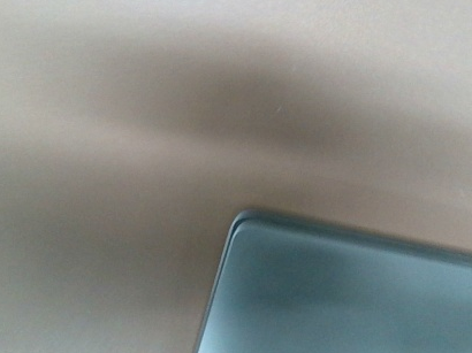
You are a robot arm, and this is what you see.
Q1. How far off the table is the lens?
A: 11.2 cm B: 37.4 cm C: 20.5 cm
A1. C

